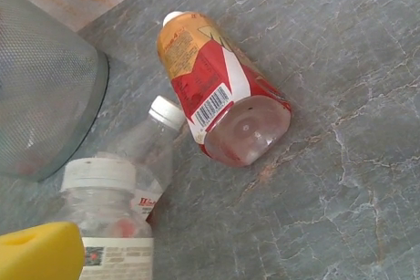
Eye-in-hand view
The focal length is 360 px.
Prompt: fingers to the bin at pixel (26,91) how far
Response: Approximately 402 mm

